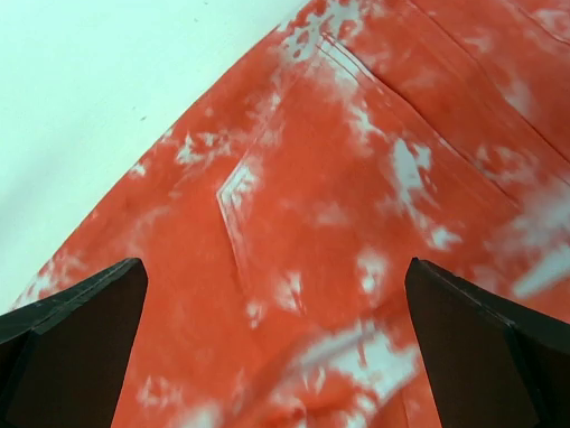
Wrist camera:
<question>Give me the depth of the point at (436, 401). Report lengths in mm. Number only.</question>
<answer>124</answer>
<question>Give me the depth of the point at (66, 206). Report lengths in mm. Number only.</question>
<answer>349</answer>
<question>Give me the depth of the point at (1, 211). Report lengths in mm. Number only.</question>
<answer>368</answer>
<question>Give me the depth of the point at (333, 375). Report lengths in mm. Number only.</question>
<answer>301</answer>
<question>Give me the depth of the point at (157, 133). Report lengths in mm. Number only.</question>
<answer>321</answer>
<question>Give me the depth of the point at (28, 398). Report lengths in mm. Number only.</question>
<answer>80</answer>
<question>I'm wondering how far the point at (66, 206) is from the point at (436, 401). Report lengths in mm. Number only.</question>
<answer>319</answer>
